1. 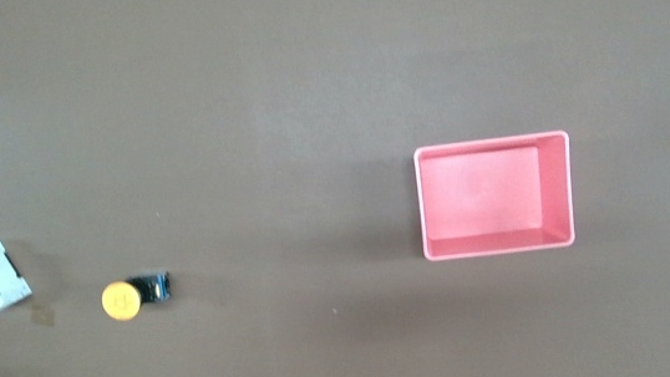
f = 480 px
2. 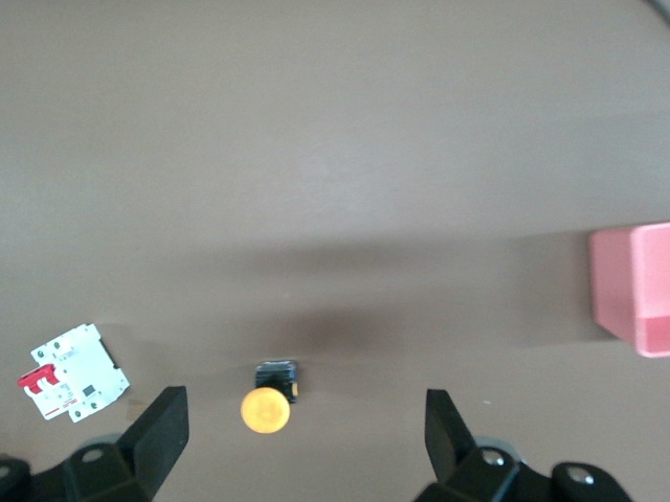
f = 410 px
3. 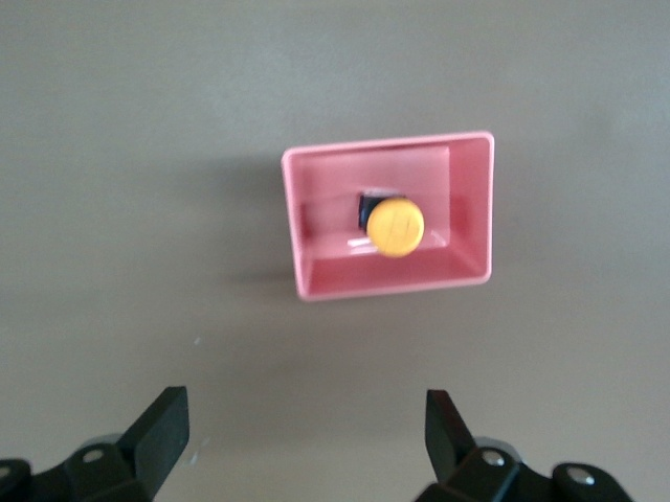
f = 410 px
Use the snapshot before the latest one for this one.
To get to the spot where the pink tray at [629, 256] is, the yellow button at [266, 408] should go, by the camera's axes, 30.2 cm right, 12.5 cm up and 0.3 cm forward.
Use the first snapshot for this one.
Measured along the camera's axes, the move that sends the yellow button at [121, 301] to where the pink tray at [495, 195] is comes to 39.0 cm right, 11.1 cm up and 3.8 cm forward.
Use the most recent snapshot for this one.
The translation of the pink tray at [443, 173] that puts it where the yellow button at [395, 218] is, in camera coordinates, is 5.1 cm left, 4.6 cm down and 7.4 cm back.
